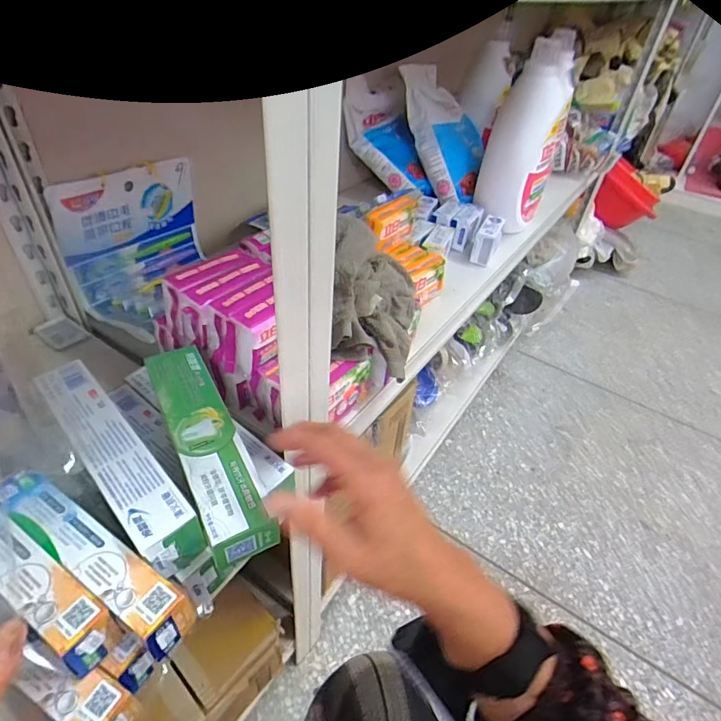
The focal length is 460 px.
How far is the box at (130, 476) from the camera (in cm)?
40.0
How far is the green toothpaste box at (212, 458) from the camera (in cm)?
41.8
